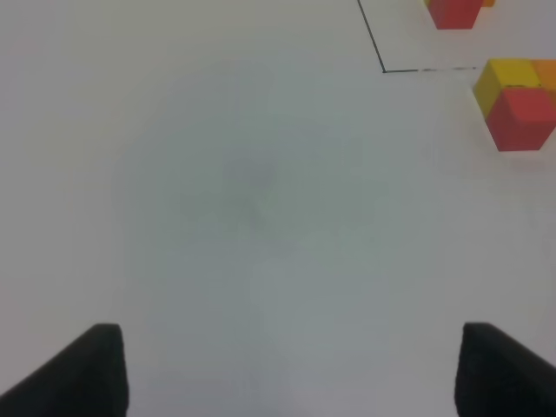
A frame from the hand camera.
Operator: Next: the spot at pixel [196, 135] or the spot at pixel [333, 342], which is closer to the camera?
Robot: The spot at pixel [333, 342]
Operator: What's the z-distance of the spot at pixel [216, 236] from the camera? I need it in centimetres. Round it. Spell it out.
Robot: Forty-one centimetres
Operator: Who's farther from the camera here, the spot at pixel [250, 245] or the spot at pixel [370, 62]?
Robot: The spot at pixel [370, 62]
Operator: does the spot at pixel [326, 279] exceed 28 centimetres in distance from the camera
Robot: Yes
Operator: What distance is there between the spot at pixel [196, 135] and the spot at pixel [326, 279]? I need it in centimetres. Round it. Spell it out.
Robot: Eighteen centimetres
